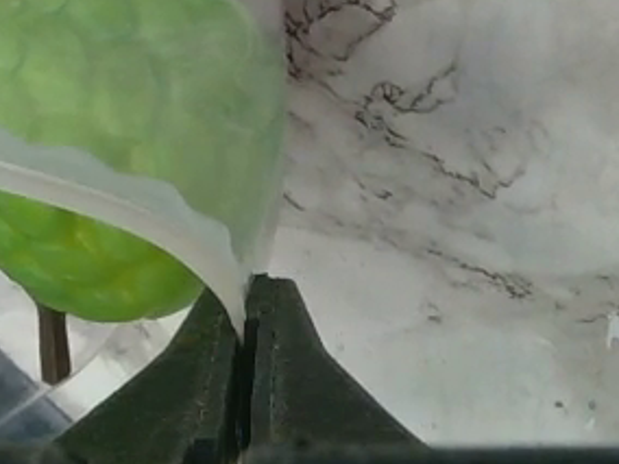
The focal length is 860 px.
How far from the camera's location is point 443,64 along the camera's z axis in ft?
0.73

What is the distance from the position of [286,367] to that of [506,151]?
0.13 meters

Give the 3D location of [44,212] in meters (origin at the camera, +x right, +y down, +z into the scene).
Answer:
(-0.046, -0.003, 0.148)

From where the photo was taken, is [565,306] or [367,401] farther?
[565,306]

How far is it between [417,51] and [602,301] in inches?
3.14

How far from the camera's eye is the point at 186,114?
149mm

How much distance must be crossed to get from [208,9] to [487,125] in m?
0.09

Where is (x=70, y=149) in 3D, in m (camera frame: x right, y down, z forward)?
(-0.039, -0.014, 0.138)

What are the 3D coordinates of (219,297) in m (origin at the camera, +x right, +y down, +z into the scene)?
(-0.014, 0.010, 0.131)

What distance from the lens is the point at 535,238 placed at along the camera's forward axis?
0.22m

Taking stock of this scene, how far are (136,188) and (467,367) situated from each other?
13.6cm

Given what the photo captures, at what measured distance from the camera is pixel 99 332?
13.77 inches

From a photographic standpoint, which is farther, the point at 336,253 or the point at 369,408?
the point at 336,253

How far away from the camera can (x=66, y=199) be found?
124mm

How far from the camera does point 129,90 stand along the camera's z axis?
14.6 cm

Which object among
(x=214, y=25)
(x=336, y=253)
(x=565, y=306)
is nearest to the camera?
(x=214, y=25)

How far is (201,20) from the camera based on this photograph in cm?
15.9

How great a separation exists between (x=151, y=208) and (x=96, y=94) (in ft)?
0.09

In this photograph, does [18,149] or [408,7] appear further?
[408,7]

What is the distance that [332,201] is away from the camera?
0.26 metres

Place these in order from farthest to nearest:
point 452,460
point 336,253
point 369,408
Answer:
point 336,253 > point 369,408 > point 452,460

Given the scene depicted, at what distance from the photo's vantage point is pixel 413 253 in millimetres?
244

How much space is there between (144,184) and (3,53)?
0.116 feet
